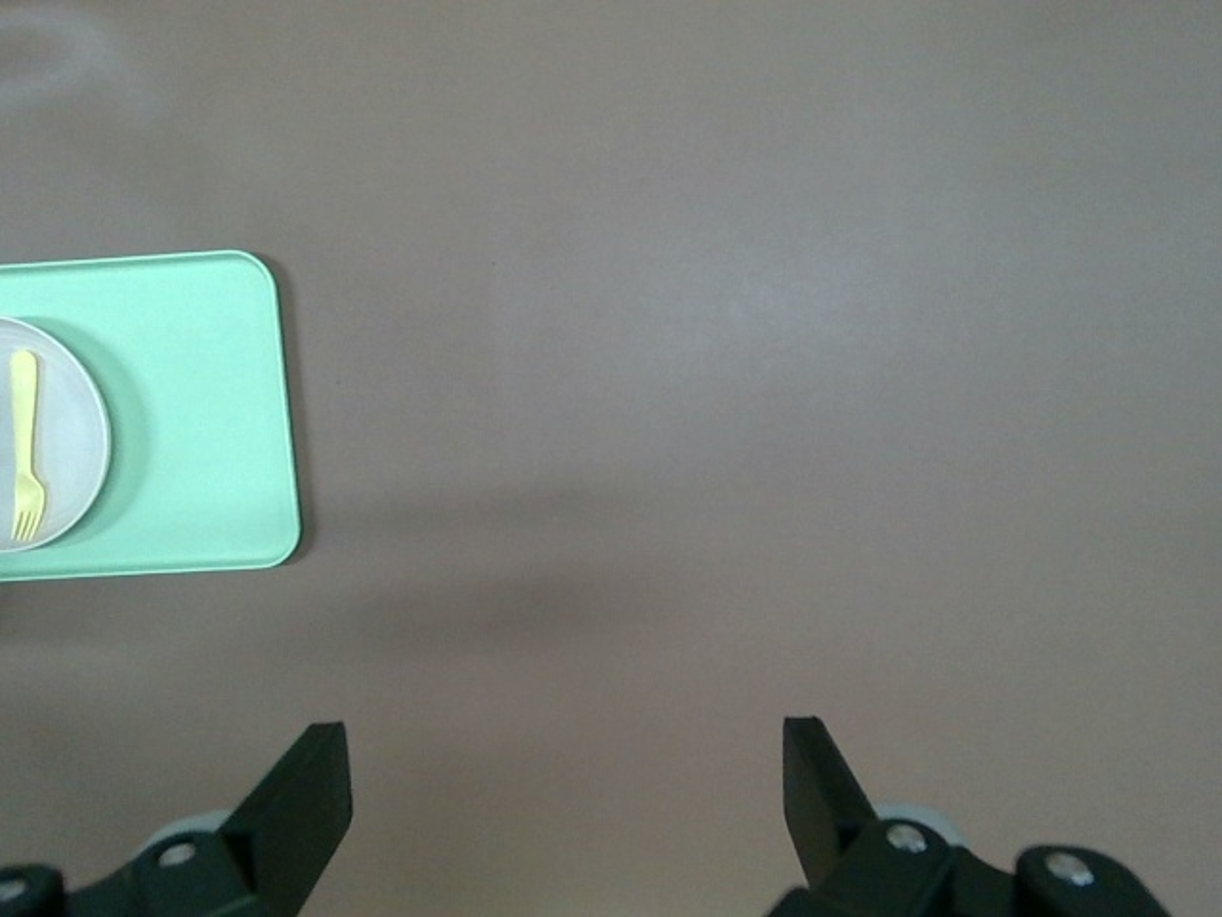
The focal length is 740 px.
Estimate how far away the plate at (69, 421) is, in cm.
62.8
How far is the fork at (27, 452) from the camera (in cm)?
62.6
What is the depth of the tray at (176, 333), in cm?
62.7
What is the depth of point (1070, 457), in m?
0.600
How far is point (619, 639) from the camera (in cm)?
63.0
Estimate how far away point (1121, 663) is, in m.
0.616
